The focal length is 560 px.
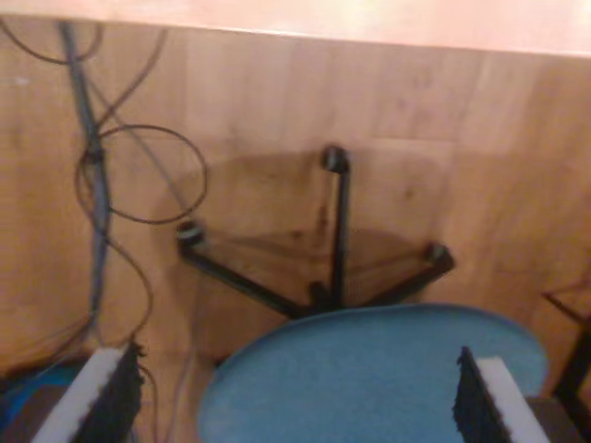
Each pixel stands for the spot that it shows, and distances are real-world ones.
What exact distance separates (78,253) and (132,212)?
0.400 ft

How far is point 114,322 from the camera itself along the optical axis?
1.019 m

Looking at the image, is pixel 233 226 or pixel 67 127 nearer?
pixel 67 127

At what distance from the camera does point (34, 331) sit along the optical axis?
988mm

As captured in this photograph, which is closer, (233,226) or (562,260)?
(233,226)

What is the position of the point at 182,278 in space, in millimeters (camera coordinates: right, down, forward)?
(-214, 105, 1005)

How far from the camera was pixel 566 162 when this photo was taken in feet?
3.183

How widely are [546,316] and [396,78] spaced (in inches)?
25.44

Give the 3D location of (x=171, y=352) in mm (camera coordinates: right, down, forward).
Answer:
(-252, 256, 1088)

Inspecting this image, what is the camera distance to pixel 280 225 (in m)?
0.957

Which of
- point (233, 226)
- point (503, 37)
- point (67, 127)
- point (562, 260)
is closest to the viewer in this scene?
point (503, 37)

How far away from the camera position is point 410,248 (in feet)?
3.391

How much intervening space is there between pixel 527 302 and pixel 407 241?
1.042 ft

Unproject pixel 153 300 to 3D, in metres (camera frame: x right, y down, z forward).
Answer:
(-0.267, 0.146, 1.014)

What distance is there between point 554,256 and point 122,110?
0.829m

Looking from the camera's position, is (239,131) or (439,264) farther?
(439,264)

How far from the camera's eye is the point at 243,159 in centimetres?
87.2

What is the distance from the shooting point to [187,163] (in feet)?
2.833

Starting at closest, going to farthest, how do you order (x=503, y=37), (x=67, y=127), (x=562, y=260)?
(x=503, y=37) → (x=67, y=127) → (x=562, y=260)

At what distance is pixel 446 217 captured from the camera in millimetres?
1008

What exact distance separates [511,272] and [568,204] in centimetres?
16.8

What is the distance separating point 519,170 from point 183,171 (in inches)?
22.20

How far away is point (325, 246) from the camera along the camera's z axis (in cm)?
99.8
